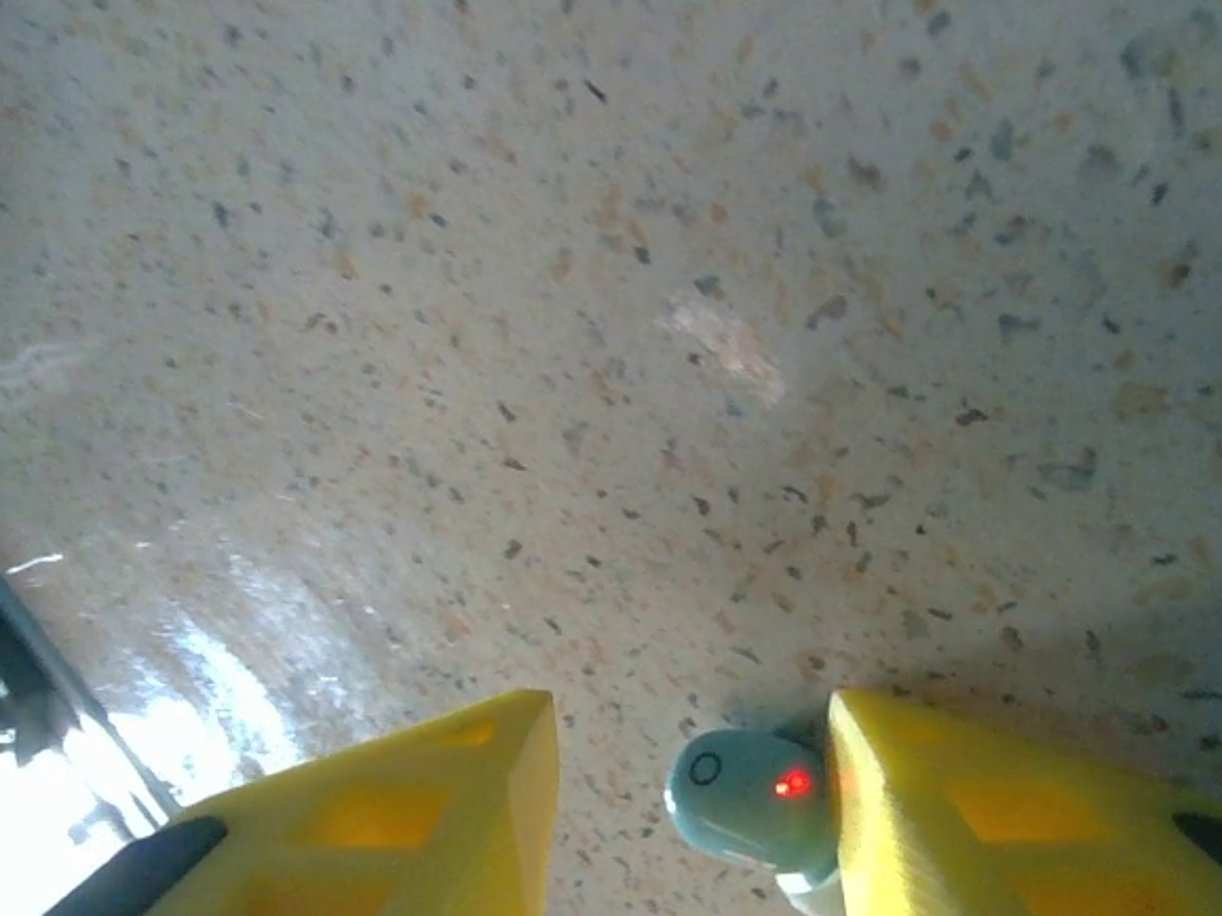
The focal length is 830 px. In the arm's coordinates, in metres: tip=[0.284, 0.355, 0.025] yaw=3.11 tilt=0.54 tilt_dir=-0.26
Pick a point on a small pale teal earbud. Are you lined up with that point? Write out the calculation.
Small pale teal earbud: at (748, 794)
Spot straight below the gripper: (746, 664)
Error right in the picture: about 0.005 m
Error up in the picture: about -0.011 m
Picture right, in the arm's axes = (cos(yaw), sin(yaw)) = (cos(3.11), sin(3.11)) = (-1.000, 0.032)
Picture up, in the arm's axes = (-sin(yaw), cos(yaw)) = (-0.032, -1.000)
Move = error right * picture right + error up * picture up = 0.005 * (-1.000, 0.032) + (-0.011) * (-0.032, -1.000) = (-0.005, 0.011) m
Target = tip + move = (0.284, 0.355) + (-0.005, 0.011) = (0.279, 0.366) m
Length of the move = sqrt((-0.005)^2 + 0.011^2) = 0.012 m
Lined up (within 0.02 m)? 0.012 < 0.02, so yes
